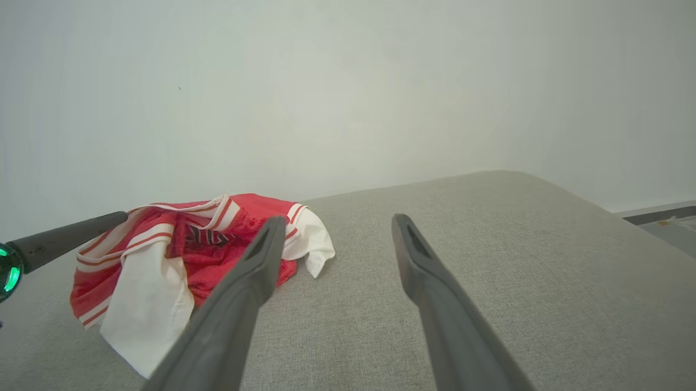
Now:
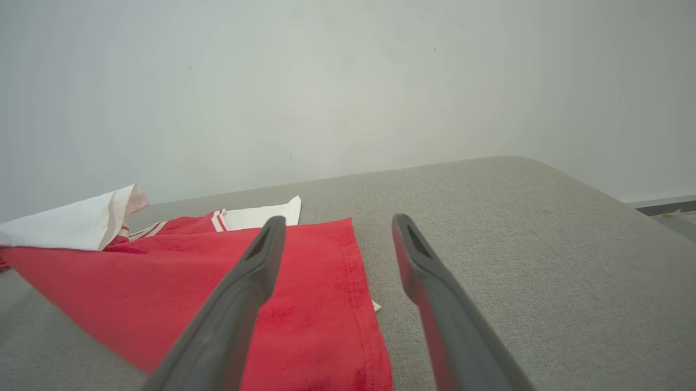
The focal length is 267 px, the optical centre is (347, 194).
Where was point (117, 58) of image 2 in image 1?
[105, 80]
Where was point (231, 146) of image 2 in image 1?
[222, 166]
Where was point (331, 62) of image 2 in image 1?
[322, 80]
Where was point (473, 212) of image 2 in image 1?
[470, 234]
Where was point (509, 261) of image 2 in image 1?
[509, 289]
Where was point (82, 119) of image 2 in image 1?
[70, 141]
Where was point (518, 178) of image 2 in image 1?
[514, 195]
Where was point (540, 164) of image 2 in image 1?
[535, 180]
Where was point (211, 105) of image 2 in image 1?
[202, 125]
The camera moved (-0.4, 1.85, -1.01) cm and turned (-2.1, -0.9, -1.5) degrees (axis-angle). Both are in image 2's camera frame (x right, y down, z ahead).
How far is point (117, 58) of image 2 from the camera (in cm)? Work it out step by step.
Same point in image 1: (105, 80)
Lens distortion: too large to triangulate
Estimated depth ≈ 59.5 cm
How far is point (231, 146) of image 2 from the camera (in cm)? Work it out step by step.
Same point in image 1: (222, 166)
Lens distortion: small
Without the rotation = (222, 166) rotated by (2.1, 0.9, 1.5) degrees = (227, 153)
Shift in y = 153 - 146 = 7 px, too small to triangulate
Estimated depth ≈ 69.3 cm
